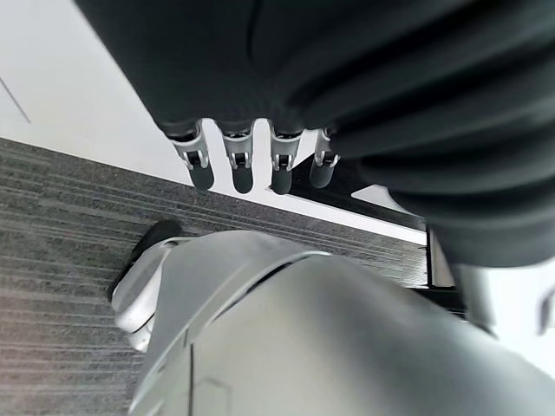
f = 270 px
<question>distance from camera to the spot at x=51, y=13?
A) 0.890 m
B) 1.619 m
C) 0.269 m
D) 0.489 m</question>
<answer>C</answer>
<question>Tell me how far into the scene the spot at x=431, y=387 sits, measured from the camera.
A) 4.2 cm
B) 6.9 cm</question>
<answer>B</answer>
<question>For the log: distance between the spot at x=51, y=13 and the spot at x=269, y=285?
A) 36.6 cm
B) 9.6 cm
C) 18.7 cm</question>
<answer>A</answer>
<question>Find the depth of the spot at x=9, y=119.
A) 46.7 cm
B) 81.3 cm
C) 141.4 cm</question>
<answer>A</answer>
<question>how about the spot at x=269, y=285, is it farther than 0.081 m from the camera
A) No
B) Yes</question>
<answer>B</answer>
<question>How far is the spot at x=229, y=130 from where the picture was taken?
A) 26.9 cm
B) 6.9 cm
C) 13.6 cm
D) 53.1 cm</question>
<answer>C</answer>
